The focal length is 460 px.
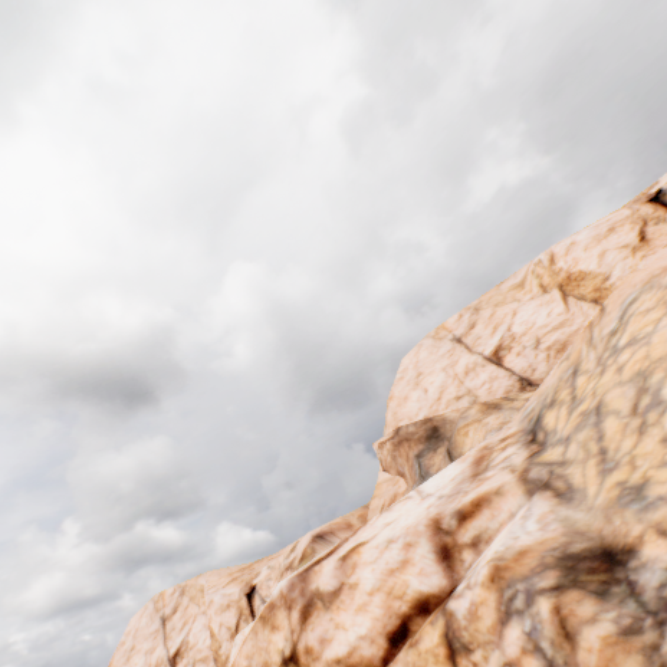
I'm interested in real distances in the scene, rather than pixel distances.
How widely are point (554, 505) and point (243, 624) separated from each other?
102 feet

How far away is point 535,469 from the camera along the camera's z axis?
12.1m

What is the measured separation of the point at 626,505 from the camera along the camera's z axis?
31.1 ft

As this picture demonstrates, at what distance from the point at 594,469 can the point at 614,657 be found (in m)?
4.06

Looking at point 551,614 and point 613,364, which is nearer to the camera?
point 551,614

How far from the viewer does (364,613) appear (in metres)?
11.9

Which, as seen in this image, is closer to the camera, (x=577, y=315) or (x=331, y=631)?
(x=331, y=631)

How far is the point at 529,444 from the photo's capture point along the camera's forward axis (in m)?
13.5

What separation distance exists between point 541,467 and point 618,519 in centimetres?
265

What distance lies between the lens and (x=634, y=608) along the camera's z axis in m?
8.04

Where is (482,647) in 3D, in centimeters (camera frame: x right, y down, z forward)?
(308, 660, 935)

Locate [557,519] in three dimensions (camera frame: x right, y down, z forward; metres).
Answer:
(4.83, 4.14, 10.28)

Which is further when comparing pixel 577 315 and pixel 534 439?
pixel 577 315

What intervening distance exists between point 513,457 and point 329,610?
6725 mm

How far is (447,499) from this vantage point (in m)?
12.9

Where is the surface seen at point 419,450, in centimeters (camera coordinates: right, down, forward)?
(582, 837, 3219)

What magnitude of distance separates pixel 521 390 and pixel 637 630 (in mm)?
25739

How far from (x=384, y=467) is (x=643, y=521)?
2794 centimetres

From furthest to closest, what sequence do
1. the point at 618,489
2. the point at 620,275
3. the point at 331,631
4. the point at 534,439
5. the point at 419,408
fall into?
1. the point at 419,408
2. the point at 620,275
3. the point at 534,439
4. the point at 331,631
5. the point at 618,489

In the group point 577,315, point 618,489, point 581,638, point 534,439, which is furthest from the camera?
point 577,315

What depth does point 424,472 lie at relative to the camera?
3095 cm

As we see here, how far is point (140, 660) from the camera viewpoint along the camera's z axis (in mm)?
39532

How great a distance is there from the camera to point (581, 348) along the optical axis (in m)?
14.1
